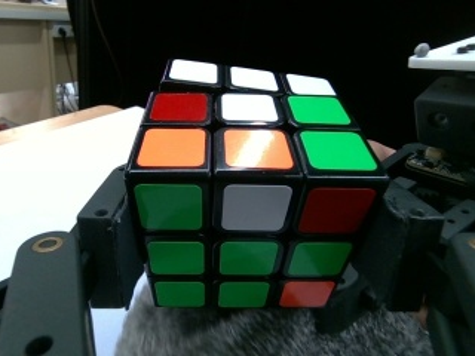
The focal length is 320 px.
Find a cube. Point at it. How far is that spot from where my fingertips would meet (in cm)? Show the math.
Where the fingertips would meet: at (238, 196), depth ≈ 11.2 cm
Cube: at (248, 200), depth ≈ 8.1 cm
Forward = object depth - fingertip depth = 8.1 - 11.2 = -3.1 cm
Right of the fingertips ≈ 0.0 cm
Down from the fingertips ≈ -0.1 cm
Total distance = √(forward² + right² + down²) = √((-3.1)² + 0.0² + (-0.1)²) = 3.1 cm
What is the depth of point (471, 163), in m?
0.155
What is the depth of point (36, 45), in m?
1.541
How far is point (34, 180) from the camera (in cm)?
36.2
